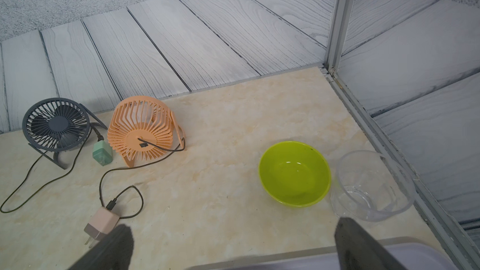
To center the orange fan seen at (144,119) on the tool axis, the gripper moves 15.8 centimetres to the left and 8.0 centimetres down.
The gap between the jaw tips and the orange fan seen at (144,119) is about 31.8 centimetres.
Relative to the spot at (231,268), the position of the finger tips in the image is higher.
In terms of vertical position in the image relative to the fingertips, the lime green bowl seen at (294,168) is further up.
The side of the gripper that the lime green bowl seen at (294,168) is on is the right.
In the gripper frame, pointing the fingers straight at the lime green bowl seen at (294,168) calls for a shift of 12.6 centimetres to the right and 14.8 centimetres down.
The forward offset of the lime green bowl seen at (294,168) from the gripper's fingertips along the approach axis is 21.7 centimetres.
